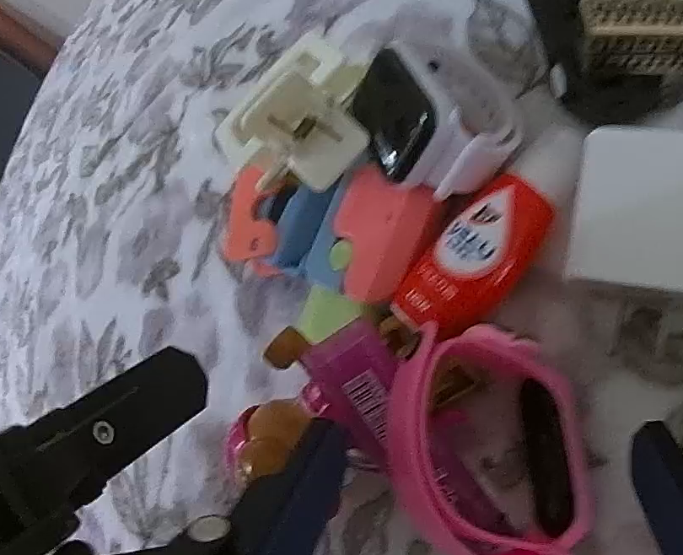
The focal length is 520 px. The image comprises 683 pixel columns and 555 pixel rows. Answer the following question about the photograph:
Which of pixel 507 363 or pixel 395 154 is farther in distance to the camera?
pixel 395 154

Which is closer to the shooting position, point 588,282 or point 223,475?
point 588,282

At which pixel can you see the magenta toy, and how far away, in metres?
[348,395], 0.127 metres

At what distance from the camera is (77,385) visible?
0.30 meters

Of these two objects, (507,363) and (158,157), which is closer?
(507,363)

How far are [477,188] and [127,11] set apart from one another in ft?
1.73

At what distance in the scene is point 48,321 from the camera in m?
0.36

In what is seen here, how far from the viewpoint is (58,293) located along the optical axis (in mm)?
361

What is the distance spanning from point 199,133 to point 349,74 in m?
0.15

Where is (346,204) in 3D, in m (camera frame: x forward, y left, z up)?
(0.172, -0.001, 0.024)

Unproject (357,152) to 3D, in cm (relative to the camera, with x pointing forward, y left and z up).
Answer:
(15.5, -0.4, 3.8)

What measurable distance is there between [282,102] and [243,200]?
0.221ft

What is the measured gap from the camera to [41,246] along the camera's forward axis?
42.0cm

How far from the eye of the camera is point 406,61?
13.8 centimetres

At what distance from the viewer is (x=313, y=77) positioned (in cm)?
15.7

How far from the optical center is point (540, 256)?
0.15 metres

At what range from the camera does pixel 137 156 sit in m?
0.33

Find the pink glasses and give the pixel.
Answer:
[492, 454]

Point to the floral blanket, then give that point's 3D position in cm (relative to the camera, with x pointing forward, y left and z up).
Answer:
[154, 49], at (38.6, 16.6, 18.4)

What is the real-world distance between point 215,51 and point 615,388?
296 mm
